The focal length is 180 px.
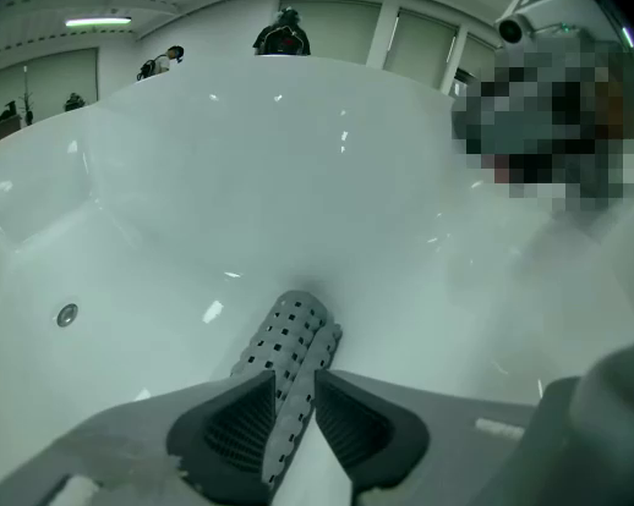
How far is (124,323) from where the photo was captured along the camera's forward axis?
0.254 metres

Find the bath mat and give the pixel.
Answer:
[291, 334]

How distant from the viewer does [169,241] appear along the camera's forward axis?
44.6 cm

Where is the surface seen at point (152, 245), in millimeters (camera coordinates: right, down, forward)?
(-485, -39, 426)

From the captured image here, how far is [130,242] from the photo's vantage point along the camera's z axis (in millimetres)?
408

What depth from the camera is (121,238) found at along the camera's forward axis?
40.7 centimetres

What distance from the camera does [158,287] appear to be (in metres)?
0.345

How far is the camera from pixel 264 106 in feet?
0.860

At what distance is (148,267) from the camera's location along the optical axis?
375 millimetres

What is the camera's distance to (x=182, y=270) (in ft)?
1.316

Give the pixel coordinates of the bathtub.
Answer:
(140,180)
